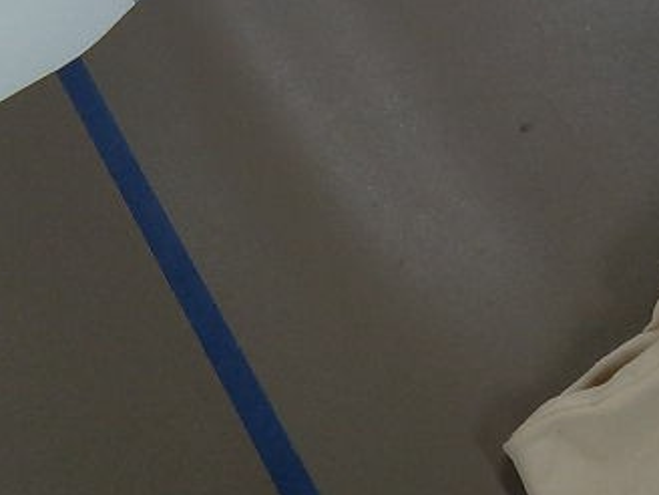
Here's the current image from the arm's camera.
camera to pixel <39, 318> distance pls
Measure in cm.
Looks like 31.6 centimeters.
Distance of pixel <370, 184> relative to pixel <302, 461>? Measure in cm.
About 9.0 centimeters.
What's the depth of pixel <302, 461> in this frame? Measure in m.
Close to 0.282 meters.
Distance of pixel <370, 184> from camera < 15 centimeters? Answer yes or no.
no
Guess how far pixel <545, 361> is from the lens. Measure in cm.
Around 27.5 centimeters.
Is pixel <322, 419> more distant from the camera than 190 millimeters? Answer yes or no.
yes
